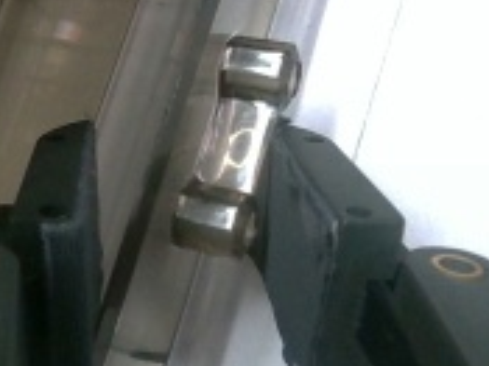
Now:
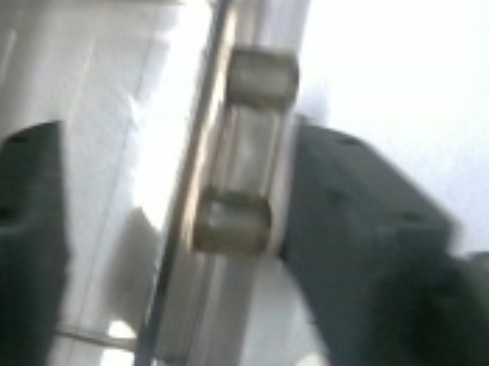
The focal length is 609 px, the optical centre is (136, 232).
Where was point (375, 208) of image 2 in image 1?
on the gripper
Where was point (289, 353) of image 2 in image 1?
out of view
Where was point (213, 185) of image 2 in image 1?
moved
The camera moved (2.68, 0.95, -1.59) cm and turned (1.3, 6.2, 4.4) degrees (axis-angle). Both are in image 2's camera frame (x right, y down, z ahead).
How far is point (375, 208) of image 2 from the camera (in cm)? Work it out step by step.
Same point in image 1: it moves with the camera, so can't triangulate
Depth ≈ 7.6 cm
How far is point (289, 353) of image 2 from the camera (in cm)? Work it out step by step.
Same point in image 1: out of view, so can't triangulate
Depth ≈ 10.6 cm
